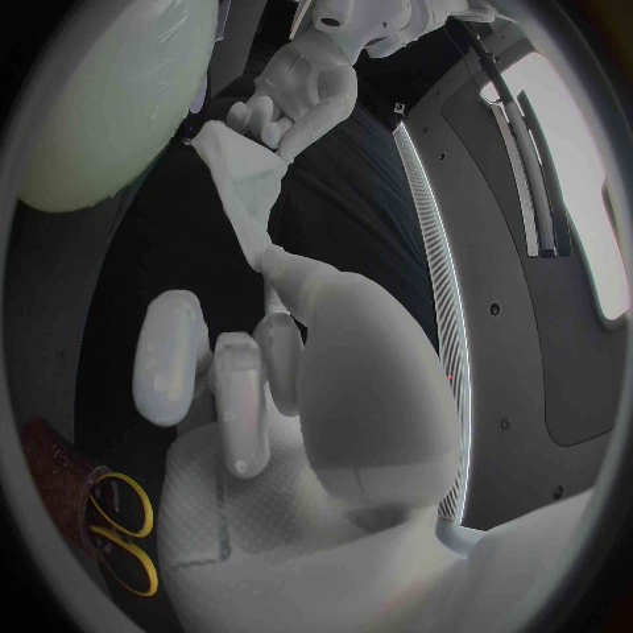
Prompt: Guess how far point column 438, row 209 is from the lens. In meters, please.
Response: 1.306 m or so.

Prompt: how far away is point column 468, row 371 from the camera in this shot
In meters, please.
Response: 0.860 m, roughly.

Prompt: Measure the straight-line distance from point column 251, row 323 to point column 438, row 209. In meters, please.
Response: It comes to 1.783 m.

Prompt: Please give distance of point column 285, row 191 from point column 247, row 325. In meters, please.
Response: They're about 0.545 m apart.

